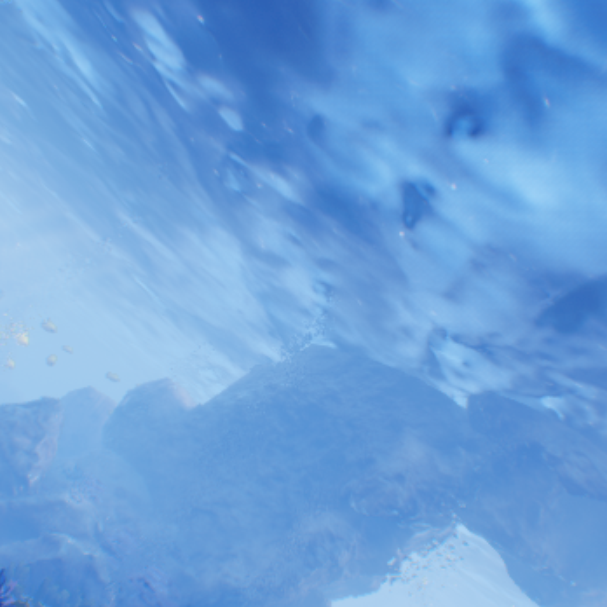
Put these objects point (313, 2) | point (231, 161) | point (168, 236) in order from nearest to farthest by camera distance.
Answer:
point (313, 2), point (231, 161), point (168, 236)

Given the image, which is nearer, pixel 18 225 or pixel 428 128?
pixel 428 128

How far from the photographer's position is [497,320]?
1299 cm

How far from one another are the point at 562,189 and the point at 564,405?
275 inches

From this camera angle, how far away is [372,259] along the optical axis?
47.2 feet

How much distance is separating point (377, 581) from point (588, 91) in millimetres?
18251

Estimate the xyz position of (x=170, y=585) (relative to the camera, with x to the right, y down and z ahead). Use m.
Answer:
(-3.92, 8.30, 15.68)

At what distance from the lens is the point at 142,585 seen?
15.2 meters

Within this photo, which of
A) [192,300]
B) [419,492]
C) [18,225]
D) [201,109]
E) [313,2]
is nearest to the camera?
[313,2]

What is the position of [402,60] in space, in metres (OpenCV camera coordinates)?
(1.55, -3.81, 9.22)

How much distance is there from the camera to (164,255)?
25.4 metres

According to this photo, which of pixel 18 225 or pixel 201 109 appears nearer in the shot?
pixel 201 109

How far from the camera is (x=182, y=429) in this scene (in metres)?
21.1

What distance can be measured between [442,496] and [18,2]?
1839 cm

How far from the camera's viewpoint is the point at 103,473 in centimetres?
2044

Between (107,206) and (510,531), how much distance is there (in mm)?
20504

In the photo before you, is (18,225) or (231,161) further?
(18,225)

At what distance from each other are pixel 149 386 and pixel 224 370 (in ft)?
47.4

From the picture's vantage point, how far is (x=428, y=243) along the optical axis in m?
12.4

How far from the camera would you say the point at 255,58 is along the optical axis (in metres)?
11.4

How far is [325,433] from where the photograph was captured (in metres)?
19.2

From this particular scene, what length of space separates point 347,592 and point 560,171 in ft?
57.4

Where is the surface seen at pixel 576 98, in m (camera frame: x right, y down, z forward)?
(3.69, -2.74, 7.90)
